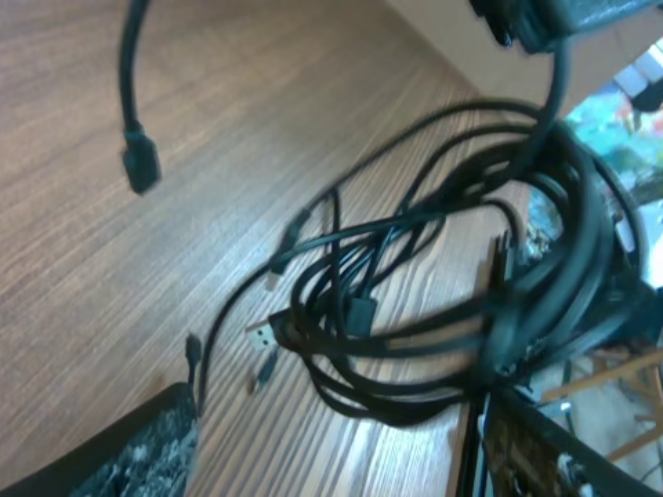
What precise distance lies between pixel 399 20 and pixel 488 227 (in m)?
0.46

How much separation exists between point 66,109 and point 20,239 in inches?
4.74

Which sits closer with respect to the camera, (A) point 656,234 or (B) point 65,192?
(B) point 65,192

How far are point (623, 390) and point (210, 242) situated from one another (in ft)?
7.94

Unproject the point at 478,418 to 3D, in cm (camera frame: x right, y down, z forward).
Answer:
(13.2, 15.4, 39.7)

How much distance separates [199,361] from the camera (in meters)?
0.31

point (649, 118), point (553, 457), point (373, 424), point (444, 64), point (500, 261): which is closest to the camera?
point (553, 457)

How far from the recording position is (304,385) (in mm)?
341

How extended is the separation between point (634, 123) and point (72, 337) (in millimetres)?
2482

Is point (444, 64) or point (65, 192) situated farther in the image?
point (444, 64)

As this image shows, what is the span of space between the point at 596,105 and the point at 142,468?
8.263 ft

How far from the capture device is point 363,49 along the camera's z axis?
0.69 meters

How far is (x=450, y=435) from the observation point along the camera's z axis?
0.40 m

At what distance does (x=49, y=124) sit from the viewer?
0.33 m

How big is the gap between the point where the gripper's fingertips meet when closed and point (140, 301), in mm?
248

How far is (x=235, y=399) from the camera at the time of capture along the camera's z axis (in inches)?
12.07

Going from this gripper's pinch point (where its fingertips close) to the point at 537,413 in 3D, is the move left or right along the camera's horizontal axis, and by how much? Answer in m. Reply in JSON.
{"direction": "right", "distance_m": 0.034}

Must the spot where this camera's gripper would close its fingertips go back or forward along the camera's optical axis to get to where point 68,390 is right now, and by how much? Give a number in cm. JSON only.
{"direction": "forward", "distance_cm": 16.2}

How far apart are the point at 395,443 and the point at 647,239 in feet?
0.91

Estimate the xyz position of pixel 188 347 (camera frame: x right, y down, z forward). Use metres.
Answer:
(-0.097, 0.067, 0.307)

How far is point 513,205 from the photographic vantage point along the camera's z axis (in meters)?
0.70

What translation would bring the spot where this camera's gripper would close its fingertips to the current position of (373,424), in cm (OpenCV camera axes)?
(3.1, 10.7, 26.2)

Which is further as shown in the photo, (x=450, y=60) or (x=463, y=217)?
(x=450, y=60)

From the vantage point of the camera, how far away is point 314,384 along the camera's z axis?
345 mm

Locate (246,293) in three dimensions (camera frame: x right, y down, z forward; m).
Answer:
(-0.066, 0.035, 0.354)

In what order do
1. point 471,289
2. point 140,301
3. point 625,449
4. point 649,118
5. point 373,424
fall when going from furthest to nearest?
point 649,118 → point 625,449 → point 471,289 → point 373,424 → point 140,301

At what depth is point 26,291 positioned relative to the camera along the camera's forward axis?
27.2 centimetres
